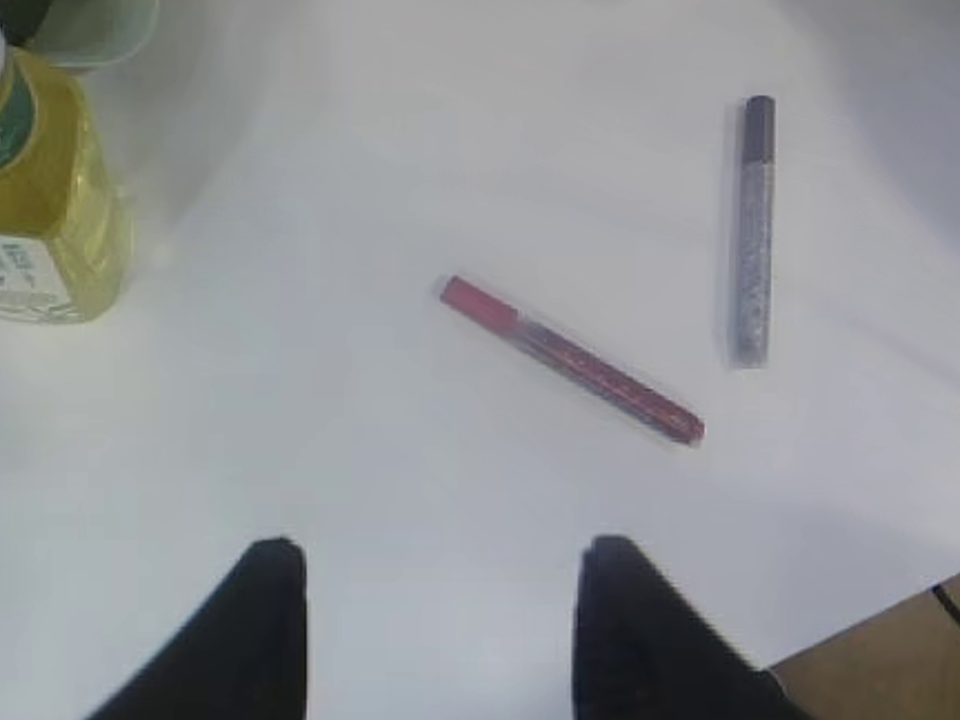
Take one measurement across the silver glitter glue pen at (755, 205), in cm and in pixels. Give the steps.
Physical size ≈ 12.9 cm
Opposite edges: (750, 365), (759, 97)
Size in pixels = √((759 - 750)² + (365 - 97)²) = 268 px
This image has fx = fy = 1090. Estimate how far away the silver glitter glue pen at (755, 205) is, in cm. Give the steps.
Distance from the camera = focal length · physical size / size in pixels = 1090 · 12.9 / 268 = 52.5 cm
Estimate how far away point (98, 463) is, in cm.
44.6
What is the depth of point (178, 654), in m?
0.092
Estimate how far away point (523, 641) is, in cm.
45.7
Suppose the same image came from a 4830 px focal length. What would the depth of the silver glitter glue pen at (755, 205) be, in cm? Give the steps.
Distance from the camera = focal length · physical size / size in pixels = 4830 · 12.9 / 268 = 232.5 cm
